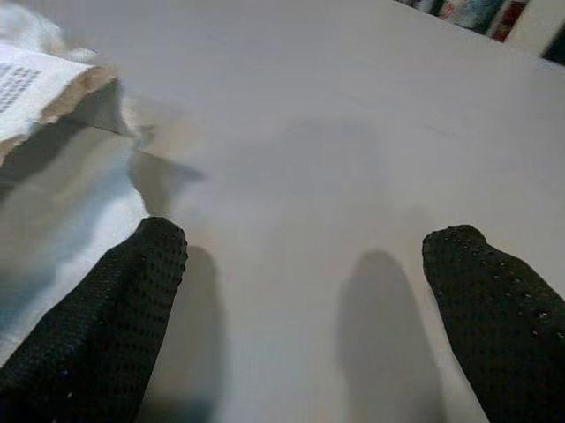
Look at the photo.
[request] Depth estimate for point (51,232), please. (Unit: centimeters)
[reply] Roughly 10.5 cm.
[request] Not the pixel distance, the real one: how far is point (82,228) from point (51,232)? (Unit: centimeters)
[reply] Roughly 0.9 cm.
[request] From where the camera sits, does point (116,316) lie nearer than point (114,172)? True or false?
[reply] True.
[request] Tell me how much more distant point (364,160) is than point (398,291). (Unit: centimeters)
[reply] Roughly 5.0 cm.
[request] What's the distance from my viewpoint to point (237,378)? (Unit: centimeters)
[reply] Roughly 8.8 cm.
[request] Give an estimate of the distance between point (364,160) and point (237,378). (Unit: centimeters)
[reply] Roughly 11.0 cm.
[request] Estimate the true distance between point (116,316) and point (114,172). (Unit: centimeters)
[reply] Roughly 7.4 cm.
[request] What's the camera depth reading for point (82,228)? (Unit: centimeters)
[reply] Roughly 10.6 cm.
